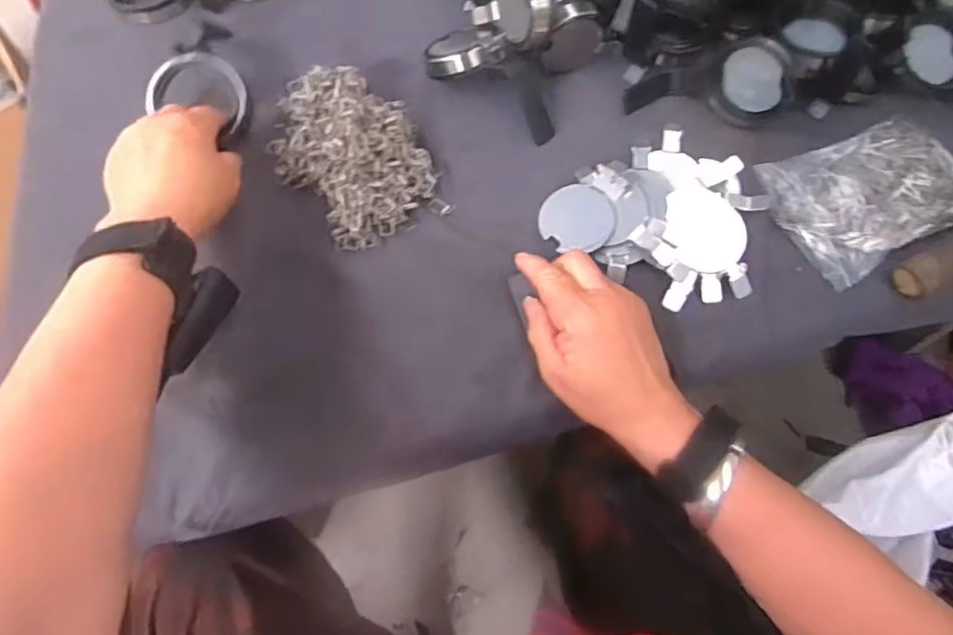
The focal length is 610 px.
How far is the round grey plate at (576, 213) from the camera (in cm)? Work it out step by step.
Endpoints: (537, 217), (616, 217)
Physical span ≈ 6.0 cm
Span in pixels = 616 - 537 = 79 px
Depth = focal length × physical span / span in pixels = 610 × 6.0 / 79 = 46.3 cm
